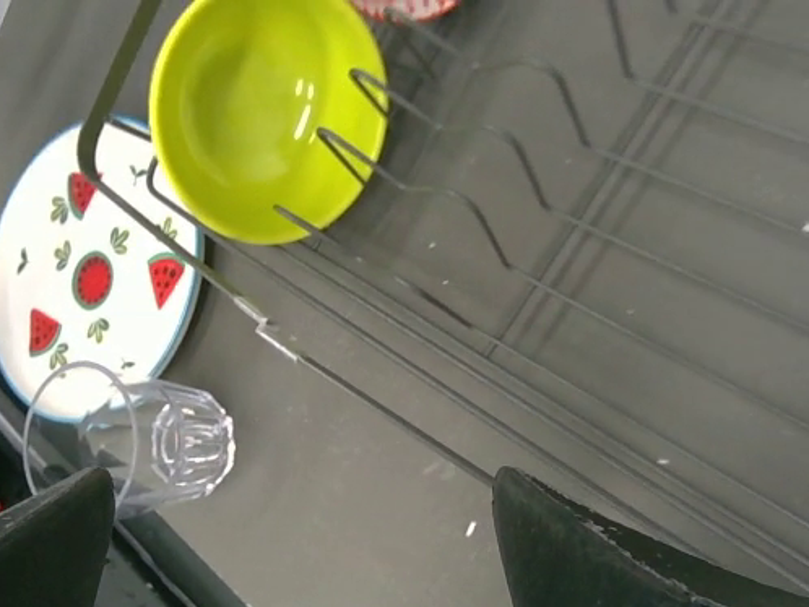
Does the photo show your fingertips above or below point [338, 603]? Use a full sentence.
In the photo, the fingertips are above point [338, 603].
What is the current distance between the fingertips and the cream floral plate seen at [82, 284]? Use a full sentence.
The cream floral plate seen at [82, 284] is located 35.0 cm from the end effector's fingertips.
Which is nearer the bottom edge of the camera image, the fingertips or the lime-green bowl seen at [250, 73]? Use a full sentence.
The fingertips are nearer the bottom of the camera image than the lime-green bowl seen at [250, 73].
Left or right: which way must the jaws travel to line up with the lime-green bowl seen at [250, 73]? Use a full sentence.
The lime-green bowl seen at [250, 73] lies to the gripper's left.
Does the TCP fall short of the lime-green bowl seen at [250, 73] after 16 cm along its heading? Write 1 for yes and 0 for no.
1
